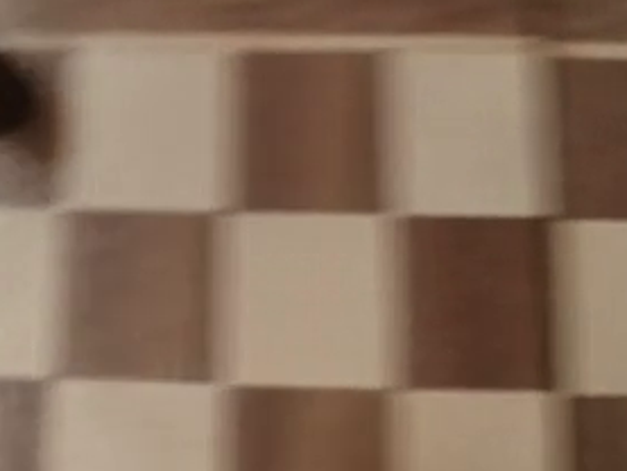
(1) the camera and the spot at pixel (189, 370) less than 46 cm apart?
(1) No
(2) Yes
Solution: 2
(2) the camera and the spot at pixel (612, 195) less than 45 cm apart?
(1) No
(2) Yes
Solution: 2
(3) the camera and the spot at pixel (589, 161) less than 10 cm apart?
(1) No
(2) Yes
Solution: 1
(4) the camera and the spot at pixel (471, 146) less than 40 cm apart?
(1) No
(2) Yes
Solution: 2
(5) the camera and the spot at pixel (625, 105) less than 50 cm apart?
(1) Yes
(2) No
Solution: 1
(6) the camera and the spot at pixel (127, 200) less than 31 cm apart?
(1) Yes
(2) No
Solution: 1
